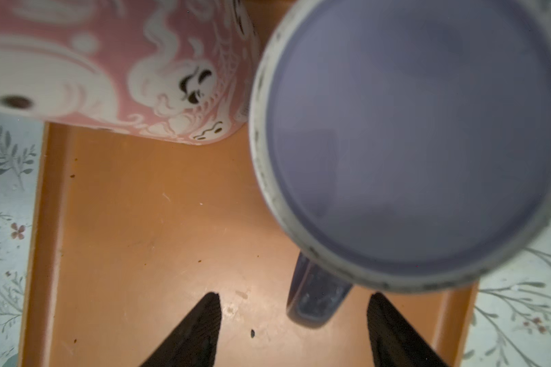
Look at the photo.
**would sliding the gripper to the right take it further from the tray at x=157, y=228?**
Yes.

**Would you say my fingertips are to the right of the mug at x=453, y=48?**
No.

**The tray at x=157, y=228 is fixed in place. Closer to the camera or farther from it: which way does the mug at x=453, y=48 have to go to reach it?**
Farther.

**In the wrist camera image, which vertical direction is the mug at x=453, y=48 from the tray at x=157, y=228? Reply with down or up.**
Up.

